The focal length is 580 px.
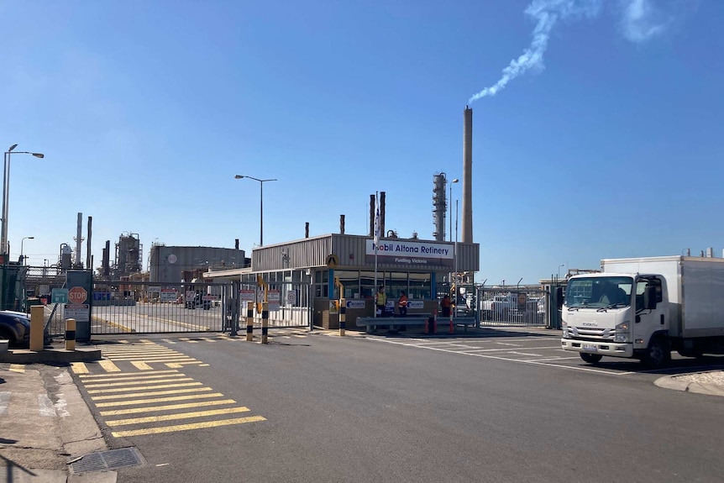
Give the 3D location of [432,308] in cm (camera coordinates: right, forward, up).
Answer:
(362, 2975, -343)

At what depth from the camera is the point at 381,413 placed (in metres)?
8.65

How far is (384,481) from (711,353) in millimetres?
14545

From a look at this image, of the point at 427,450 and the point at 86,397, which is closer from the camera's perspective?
the point at 427,450

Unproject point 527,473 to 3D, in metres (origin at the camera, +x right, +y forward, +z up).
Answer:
(1.68, 5.93, -2.36)

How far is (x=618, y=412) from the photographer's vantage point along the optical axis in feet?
29.7

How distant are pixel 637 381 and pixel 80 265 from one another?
80.1 m

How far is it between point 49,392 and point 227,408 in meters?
3.89

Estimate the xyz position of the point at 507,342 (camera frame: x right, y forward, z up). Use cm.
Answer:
(559, 2238, -387)

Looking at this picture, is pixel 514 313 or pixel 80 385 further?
pixel 514 313

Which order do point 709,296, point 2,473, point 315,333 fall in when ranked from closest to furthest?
1. point 2,473
2. point 709,296
3. point 315,333

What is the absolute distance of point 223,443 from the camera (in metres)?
7.02

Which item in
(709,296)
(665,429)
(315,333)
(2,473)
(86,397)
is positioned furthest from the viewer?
(315,333)

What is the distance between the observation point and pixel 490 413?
8.77 meters

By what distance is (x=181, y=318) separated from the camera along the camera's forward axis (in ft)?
93.3

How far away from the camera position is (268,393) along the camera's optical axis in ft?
33.6

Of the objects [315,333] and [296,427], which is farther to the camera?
[315,333]

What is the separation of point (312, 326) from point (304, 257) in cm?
384

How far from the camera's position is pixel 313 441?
709 cm

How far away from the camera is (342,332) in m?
23.9

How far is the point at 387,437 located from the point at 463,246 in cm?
2511

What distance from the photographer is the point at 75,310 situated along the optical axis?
18875 mm

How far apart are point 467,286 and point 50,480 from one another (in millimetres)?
28345
